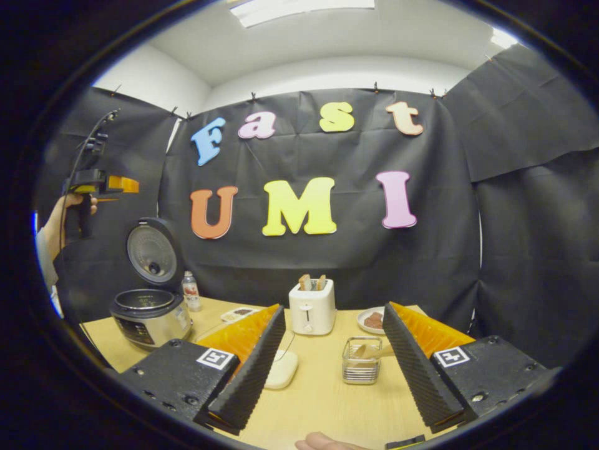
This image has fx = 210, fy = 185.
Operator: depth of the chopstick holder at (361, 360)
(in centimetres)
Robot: 29.0 centimetres.
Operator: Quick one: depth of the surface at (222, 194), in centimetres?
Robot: 104.8 centimetres.
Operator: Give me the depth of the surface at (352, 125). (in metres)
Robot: 0.991 metres.
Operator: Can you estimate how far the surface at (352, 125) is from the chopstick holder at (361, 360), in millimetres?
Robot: 1185 millimetres.
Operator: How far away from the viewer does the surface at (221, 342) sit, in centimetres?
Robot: 9.0 centimetres.
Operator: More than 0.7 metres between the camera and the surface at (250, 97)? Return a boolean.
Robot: True
